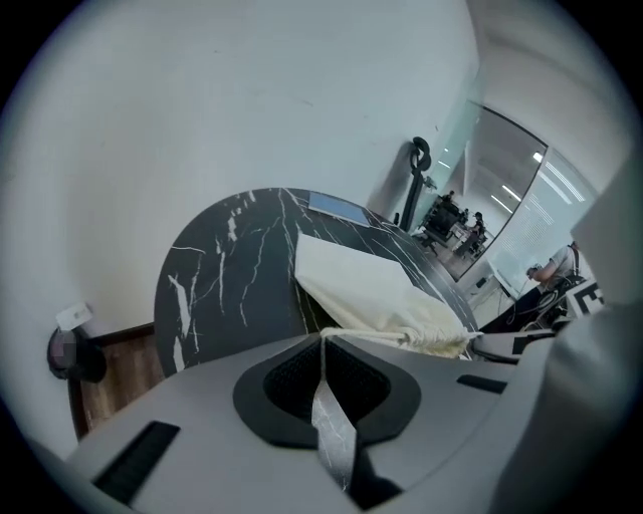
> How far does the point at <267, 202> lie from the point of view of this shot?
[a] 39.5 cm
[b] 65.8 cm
[a]
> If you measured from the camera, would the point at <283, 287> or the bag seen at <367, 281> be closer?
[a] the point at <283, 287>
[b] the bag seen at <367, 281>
[a]
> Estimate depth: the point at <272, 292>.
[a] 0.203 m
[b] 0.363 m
[a]
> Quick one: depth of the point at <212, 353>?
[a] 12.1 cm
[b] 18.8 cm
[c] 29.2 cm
[a]
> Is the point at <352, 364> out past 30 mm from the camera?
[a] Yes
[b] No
[a]
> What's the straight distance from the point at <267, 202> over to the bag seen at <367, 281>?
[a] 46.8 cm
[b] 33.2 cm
[b]
